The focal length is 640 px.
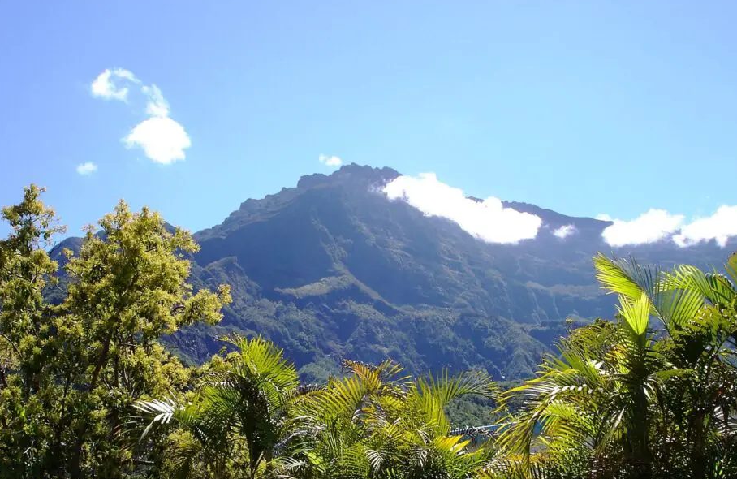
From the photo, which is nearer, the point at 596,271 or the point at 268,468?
the point at 596,271

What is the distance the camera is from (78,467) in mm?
10610

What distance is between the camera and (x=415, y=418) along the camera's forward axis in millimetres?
6103

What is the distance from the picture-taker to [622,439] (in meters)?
4.19

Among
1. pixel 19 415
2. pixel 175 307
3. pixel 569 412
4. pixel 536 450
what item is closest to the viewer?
pixel 569 412

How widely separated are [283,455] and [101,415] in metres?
5.16

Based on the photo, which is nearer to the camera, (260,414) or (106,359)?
(260,414)

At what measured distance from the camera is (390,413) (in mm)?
6380

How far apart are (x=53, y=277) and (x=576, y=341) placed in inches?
430

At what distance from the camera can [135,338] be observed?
1364 centimetres

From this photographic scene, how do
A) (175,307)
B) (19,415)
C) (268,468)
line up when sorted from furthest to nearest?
(175,307)
(19,415)
(268,468)

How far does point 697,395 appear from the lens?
4.16m

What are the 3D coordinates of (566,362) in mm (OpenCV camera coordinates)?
(1381, 860, 4458)

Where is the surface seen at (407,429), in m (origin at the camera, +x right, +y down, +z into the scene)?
(0.36, 1.73, 5.77)

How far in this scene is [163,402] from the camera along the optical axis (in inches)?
256

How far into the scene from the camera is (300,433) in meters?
6.14

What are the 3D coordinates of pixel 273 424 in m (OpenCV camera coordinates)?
(-0.92, 1.80, 6.17)

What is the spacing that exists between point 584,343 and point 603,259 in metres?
0.76

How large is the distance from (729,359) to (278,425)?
3.93 meters

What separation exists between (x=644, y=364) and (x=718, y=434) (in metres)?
0.97

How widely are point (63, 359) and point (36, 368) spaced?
0.45m

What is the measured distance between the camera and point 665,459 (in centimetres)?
428
